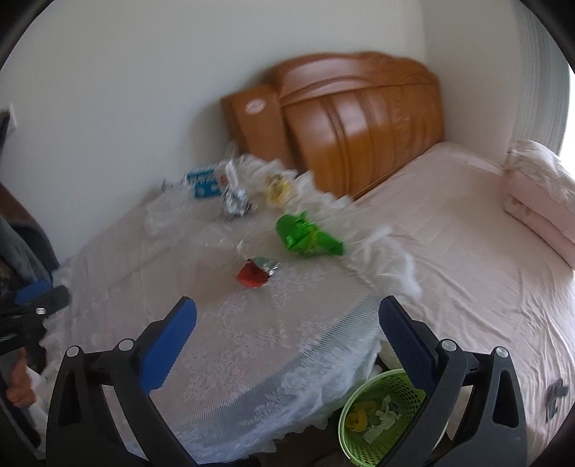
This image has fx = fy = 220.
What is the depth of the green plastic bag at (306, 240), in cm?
29.3
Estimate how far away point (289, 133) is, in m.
0.600
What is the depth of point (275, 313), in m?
0.262
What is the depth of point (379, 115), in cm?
74.6
